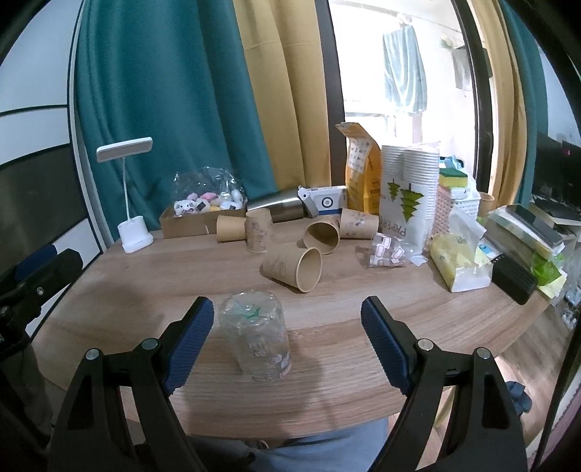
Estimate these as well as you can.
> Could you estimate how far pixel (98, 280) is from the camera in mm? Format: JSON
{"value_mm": 416}
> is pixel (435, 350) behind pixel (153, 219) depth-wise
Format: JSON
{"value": false}
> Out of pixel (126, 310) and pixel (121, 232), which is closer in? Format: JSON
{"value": "pixel (126, 310)"}
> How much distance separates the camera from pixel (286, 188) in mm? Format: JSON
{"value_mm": 655}
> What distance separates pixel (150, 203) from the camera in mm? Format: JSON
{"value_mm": 641}
